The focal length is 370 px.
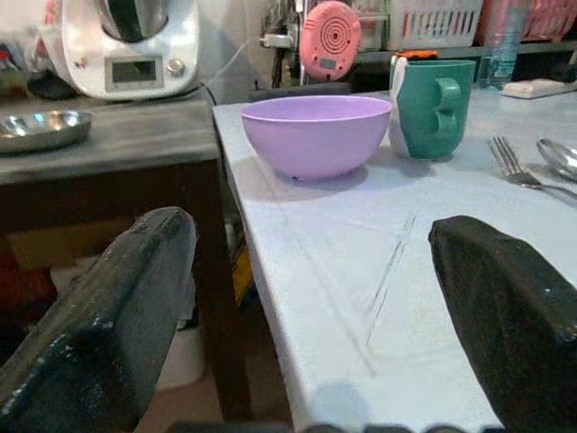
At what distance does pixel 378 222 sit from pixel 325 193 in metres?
0.069

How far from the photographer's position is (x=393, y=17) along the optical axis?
2.733ft

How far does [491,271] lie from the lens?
73 millimetres

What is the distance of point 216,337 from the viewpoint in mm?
682

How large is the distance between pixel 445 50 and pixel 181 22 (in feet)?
2.067

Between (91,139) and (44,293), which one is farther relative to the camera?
(44,293)

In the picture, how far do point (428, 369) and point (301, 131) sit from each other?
201mm

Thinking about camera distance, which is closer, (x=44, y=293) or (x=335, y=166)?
(x=335, y=166)

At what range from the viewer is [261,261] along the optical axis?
24.1 cm

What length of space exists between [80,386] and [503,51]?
984mm

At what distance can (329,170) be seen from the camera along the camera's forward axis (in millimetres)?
332

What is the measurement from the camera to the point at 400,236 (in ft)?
0.836

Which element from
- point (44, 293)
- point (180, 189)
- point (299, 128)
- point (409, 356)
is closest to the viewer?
point (409, 356)

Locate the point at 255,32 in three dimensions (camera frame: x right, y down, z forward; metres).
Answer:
(-0.101, -0.545, 1.128)

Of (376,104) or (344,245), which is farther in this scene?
(376,104)

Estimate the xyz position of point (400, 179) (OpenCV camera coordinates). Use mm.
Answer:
(107, -28, 350)

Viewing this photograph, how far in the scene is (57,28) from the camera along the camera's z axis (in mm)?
940

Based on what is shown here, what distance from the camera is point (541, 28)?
913 mm

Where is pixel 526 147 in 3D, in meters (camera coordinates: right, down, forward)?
(0.278, -0.072, 0.428)

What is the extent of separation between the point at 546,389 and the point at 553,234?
0.236 m

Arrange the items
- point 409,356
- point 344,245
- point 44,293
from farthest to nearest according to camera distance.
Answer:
point 44,293
point 344,245
point 409,356

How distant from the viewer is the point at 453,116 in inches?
13.49

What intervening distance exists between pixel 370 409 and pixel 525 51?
1.069 m
